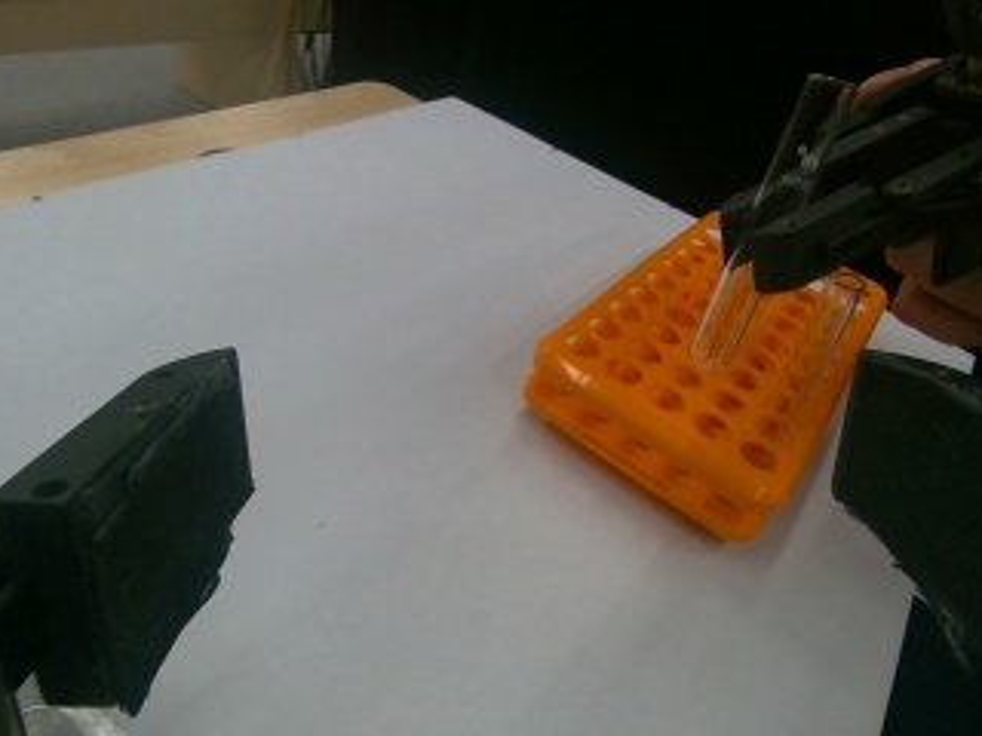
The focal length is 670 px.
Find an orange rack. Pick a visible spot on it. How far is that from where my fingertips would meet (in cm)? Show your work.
Where the fingertips would meet: at (532, 405), depth ≈ 11.2 cm
Orange rack: at (710, 430), depth ≈ 29.1 cm
Forward = object depth − fingertip depth = 29.1 − 11.2 = 17.9 cm
Right of the fingertips ≈ 9.5 cm
Down from the fingertips ≈ 2.2 cm
Straight-line distance = √(forward² + right² + down²) = √(17.9² + 9.5² + 2.2²) = 20.4 cm
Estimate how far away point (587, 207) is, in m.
0.534
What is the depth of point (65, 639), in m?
0.063
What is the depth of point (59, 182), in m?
0.443
